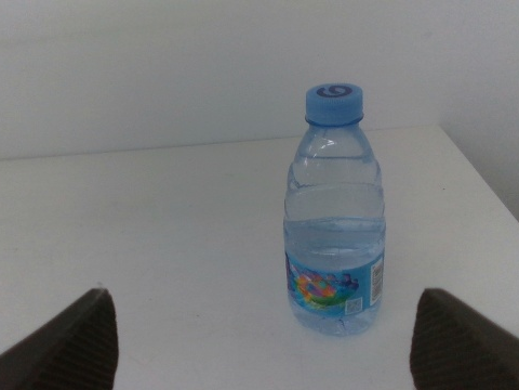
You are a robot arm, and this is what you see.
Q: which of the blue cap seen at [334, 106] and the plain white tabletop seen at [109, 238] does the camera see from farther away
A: The plain white tabletop.
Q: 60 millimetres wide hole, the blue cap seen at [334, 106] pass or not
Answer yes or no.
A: Yes.
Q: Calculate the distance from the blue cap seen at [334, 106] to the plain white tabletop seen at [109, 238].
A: 287 millimetres.
